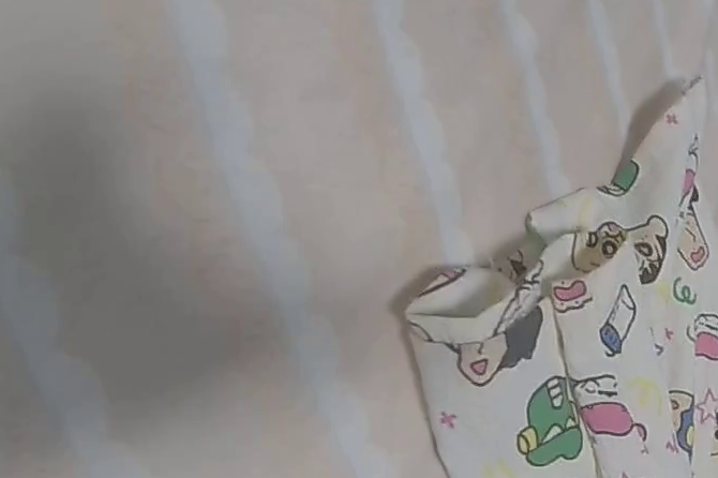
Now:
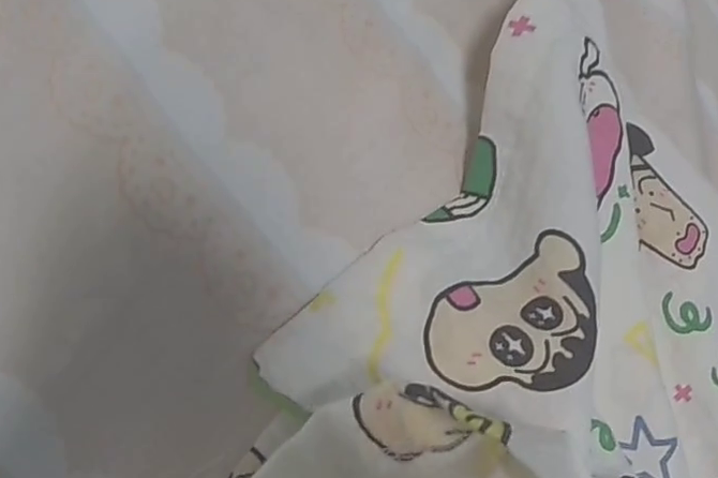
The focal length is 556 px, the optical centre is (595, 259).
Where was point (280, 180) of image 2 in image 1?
[557, 143]
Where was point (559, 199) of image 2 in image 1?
[664, 206]
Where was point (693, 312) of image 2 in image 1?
[688, 293]
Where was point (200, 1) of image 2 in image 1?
[548, 44]
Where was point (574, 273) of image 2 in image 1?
[661, 239]
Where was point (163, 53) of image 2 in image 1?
[532, 63]
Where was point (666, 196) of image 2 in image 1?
[694, 227]
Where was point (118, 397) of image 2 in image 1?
[484, 203]
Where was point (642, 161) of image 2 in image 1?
[691, 204]
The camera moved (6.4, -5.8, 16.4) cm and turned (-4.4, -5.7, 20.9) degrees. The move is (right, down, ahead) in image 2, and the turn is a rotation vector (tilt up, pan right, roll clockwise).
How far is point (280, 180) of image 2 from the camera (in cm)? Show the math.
Match in image 1: (557, 143)
Lens distortion: too large to triangulate
Depth ≈ 13.0 cm
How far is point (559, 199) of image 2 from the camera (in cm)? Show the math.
Match in image 1: (664, 206)
Lens distortion: small
Corrected for the turn = (664, 206) rotated by (4.4, 5.7, -20.9) degrees = (689, 130)
Disparity in x = 689 - 559 = 130 px
Pixels from centre = 689 - 595 = 94 px
Depth = (focal length × move right - pixels from centre × move ahead) / disparity = (556 × 6.4 - 94 × 16.4) / 130 = (3558.4 - 1541.6) / 130 = 2016.8 / 130 = 15.5 cm
